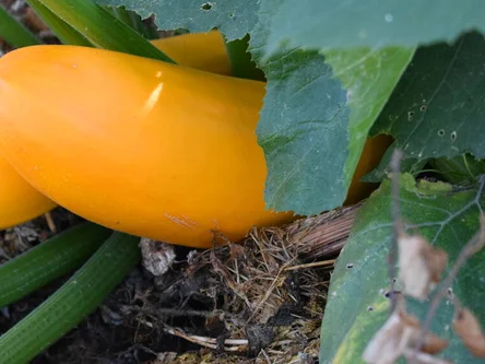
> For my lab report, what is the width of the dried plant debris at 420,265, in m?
0.023 m
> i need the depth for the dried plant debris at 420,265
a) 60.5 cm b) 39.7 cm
a)
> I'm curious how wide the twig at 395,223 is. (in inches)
0.2 in
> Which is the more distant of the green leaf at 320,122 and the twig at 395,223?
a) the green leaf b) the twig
a)
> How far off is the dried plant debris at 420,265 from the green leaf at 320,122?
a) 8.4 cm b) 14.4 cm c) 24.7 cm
c)
